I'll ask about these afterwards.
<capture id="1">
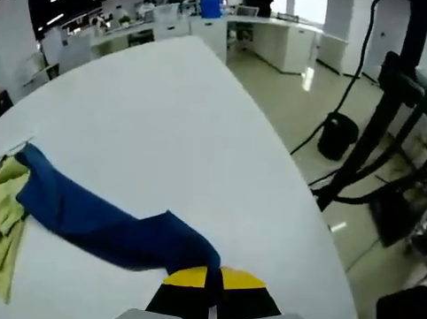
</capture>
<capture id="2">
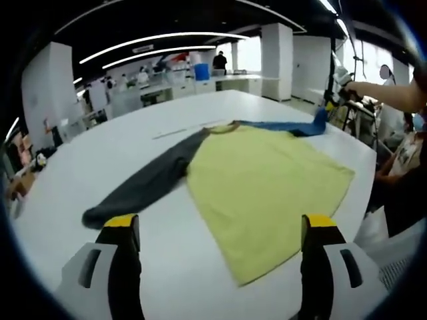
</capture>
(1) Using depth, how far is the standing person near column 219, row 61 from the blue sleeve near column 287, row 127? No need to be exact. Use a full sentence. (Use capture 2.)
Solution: The real-world distance between the standing person near column 219, row 61 and the blue sleeve near column 287, row 127 is approximately 4543mm.
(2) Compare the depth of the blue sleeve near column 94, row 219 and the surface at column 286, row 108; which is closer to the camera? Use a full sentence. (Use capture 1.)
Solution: The nearer to the camera, of the blue sleeve near column 94, row 219 and the surface at column 286, row 108, is the blue sleeve near column 94, row 219.
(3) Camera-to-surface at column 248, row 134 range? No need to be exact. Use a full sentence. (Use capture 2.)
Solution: Measured from the camera, the surface at column 248, row 134 is 429mm away.
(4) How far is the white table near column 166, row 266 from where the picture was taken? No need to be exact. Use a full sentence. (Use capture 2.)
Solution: The range from the camera to the white table near column 166, row 266 is 143mm.
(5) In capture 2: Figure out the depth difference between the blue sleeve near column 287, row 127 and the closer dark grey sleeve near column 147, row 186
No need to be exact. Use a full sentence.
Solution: Seen from the camera, the blue sleeve near column 287, row 127 lies further off than the dark grey sleeve near column 147, row 186 by about 202mm.
